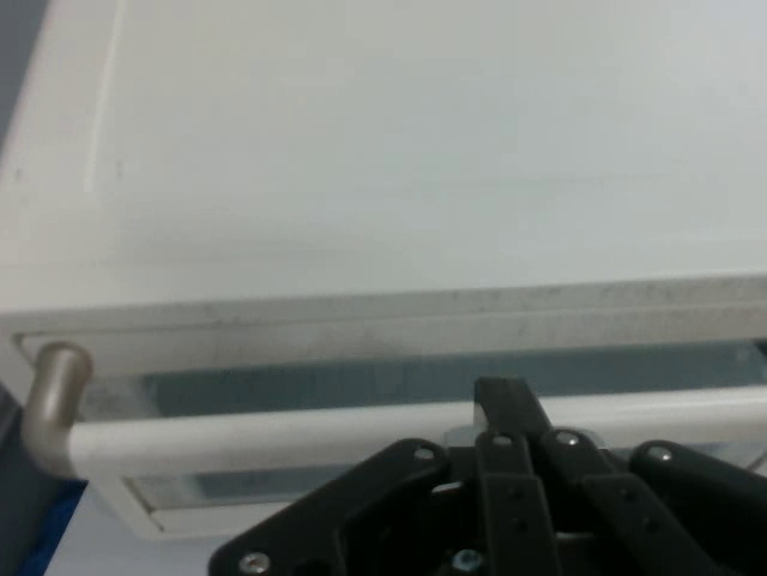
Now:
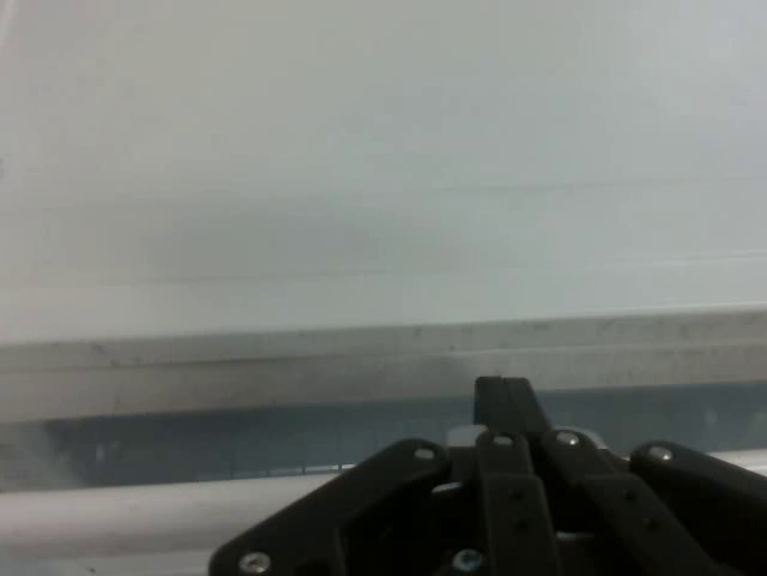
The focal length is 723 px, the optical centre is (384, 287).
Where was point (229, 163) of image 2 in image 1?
[303, 161]
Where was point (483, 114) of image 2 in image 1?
[510, 118]
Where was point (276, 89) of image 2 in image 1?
[338, 100]
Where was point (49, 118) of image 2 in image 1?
[155, 125]
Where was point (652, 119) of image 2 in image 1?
[652, 121]
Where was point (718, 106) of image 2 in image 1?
[708, 109]
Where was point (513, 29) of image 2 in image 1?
[534, 47]
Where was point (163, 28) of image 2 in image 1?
[242, 50]
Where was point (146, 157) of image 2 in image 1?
[236, 157]
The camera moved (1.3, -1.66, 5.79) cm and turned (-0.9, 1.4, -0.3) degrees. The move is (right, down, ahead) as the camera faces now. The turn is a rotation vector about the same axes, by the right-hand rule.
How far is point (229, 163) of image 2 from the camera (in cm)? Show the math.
Same point in image 1: (303, 161)
Lens distortion: small
Corrected for the turn = (303, 161) rotated by (0.9, -1.4, 0.3) degrees = (285, 148)
Parallax in x = 285 - 229 = 56 px
Pixels from centre = 285 - 384 = -99 px
Depth = (focal length × move right - pixels from centre × move ahead) / parallax = (723 × 1.3 - (-99) × 5.79) / 56 = (939.9 - (-573.21)) / 56 = 1513.11 / 56 = 27.0 cm
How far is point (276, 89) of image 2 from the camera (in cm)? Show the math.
Same point in image 1: (338, 100)
Lens distortion: small
Corrected for the turn = (338, 100) rotated by (0.9, -1.4, 0.3) degrees = (321, 87)
Parallax in x = 321 - 276 = 45 px
Pixels from centre = 321 - 384 = -63 px
Depth = (focal length × move right - pixels from centre × move ahead) / parallax = (723 × 1.3 - (-63) × 5.79) / 45 = (939.9 - (-364.77)) / 45 = 1304.67 / 45 = 29.0 cm
